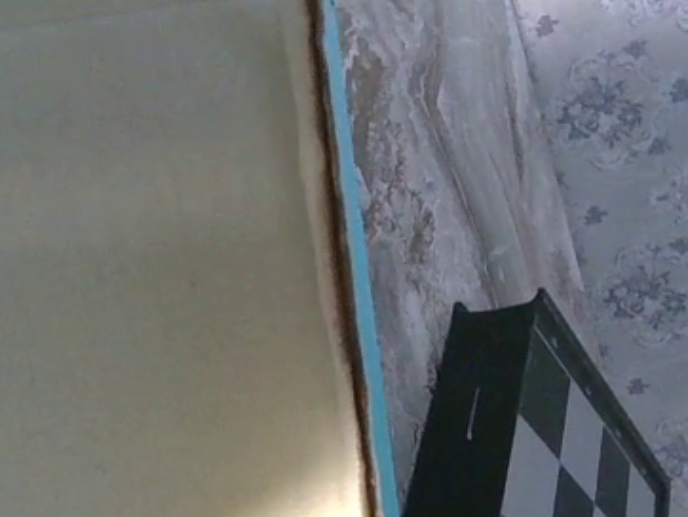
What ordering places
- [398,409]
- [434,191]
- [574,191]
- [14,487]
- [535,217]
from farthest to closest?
[574,191]
[535,217]
[434,191]
[398,409]
[14,487]

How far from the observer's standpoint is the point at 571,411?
30.7 centimetres

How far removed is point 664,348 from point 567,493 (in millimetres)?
199

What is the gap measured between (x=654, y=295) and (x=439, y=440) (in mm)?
232

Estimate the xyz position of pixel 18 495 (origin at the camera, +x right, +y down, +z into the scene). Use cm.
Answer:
(-5.8, 4.2, 13.1)

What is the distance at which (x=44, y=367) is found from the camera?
0.138m

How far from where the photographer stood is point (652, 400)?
46.4cm

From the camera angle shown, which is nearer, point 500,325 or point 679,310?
point 500,325

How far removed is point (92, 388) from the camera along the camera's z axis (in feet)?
0.462

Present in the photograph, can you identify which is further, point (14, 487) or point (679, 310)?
point (679, 310)

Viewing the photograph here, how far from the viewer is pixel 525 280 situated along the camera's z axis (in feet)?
1.280

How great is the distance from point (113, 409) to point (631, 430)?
29.5 cm

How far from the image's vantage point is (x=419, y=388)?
0.959ft

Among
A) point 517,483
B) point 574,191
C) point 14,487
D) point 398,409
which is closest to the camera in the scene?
point 14,487

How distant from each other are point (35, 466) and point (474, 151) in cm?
27.9

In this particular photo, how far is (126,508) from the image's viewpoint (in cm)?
13.9

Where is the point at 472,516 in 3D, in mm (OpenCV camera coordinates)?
(45, 90, 250)

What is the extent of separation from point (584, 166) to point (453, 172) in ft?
0.461

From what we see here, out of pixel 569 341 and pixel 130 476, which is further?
pixel 569 341

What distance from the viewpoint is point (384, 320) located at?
0.929 ft

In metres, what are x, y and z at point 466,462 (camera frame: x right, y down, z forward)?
(0.045, 0.075, 0.267)

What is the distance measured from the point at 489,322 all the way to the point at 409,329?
3.6cm

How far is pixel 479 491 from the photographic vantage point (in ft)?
0.836
